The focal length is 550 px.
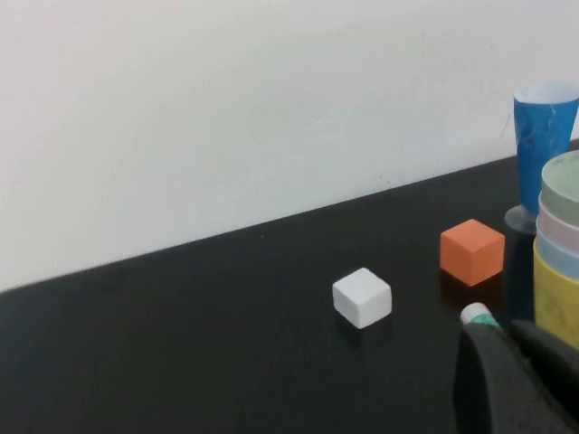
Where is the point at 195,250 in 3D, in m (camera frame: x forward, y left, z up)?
(0.597, 0.104, -0.031)

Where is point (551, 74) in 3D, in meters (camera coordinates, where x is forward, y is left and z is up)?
(0.674, -0.315, 0.180)

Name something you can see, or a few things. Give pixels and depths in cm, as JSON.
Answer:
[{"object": "orange cube", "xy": [470, 252], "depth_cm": 46.6}]

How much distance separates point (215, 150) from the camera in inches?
22.64

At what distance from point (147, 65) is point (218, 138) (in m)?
0.10

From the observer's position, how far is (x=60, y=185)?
1.766 ft

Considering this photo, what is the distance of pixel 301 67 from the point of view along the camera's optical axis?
564mm

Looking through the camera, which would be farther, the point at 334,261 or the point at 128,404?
the point at 334,261

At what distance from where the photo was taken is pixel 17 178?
52.2 cm

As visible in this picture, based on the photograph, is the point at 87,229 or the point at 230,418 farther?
the point at 87,229

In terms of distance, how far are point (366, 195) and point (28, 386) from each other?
406 mm

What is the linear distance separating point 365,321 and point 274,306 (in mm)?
87

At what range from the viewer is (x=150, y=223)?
0.59m

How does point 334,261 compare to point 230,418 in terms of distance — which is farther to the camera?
point 334,261

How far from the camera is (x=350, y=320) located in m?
0.46

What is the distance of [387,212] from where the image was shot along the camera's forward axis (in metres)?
0.62

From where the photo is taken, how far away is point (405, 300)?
1.568ft

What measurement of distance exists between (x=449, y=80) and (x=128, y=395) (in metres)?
0.47
